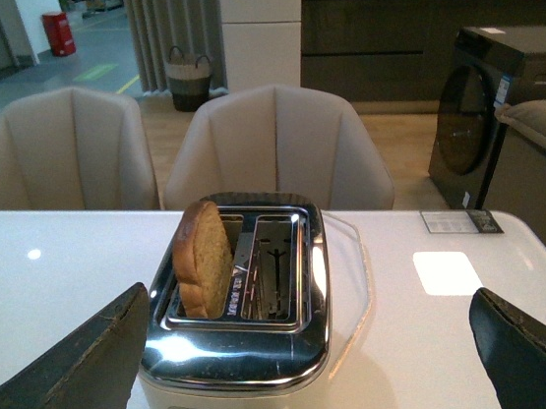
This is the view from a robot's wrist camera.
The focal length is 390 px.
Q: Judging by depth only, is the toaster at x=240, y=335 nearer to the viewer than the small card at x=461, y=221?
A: Yes.
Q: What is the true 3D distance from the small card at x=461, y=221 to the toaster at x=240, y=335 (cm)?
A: 58.0 cm.
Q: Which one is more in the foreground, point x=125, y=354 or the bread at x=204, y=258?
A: Point x=125, y=354.
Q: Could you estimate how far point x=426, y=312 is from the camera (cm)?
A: 54.1 cm.
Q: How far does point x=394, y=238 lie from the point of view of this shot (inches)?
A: 26.9 in.
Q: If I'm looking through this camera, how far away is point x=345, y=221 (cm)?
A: 72.2 cm.
